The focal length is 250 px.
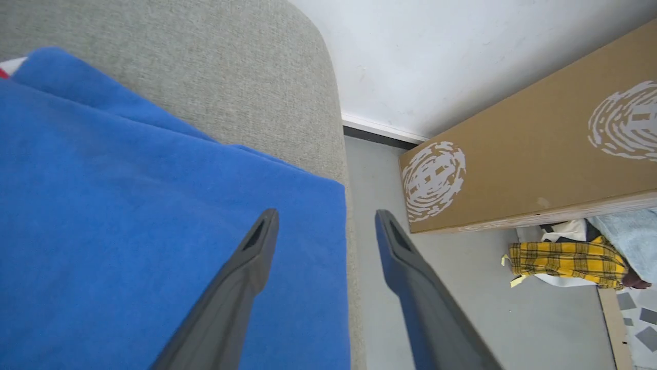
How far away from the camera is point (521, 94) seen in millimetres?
474

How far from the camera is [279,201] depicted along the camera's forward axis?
0.172 m

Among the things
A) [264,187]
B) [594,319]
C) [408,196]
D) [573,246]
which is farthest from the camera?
[594,319]

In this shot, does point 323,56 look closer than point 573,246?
Yes

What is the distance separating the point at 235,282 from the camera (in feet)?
0.241

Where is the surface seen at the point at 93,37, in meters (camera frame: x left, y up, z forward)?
(0.144, 0.102, 0.147)

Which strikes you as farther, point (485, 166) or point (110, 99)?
point (485, 166)

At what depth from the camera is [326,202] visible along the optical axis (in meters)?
0.195

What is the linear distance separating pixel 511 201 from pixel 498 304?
0.536 m

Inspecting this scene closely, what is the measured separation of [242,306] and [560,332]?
4.679 ft

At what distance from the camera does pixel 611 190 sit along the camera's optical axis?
0.362 metres

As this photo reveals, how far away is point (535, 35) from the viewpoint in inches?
16.67

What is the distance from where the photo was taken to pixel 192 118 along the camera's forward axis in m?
0.165

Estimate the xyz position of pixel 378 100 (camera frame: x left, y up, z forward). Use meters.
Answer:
(-0.112, 0.232, 0.565)

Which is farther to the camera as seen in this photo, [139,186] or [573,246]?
[573,246]

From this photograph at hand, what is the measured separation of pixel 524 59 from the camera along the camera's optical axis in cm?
47.7

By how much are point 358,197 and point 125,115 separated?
0.558m

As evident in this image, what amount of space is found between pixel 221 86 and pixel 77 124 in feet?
0.306

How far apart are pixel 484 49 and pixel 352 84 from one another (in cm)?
24.5

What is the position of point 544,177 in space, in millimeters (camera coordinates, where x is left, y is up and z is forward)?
(-384, 49, 440)

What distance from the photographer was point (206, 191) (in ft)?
0.479

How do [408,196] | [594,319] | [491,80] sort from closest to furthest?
[491,80]
[408,196]
[594,319]

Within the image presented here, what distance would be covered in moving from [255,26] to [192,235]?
0.194m
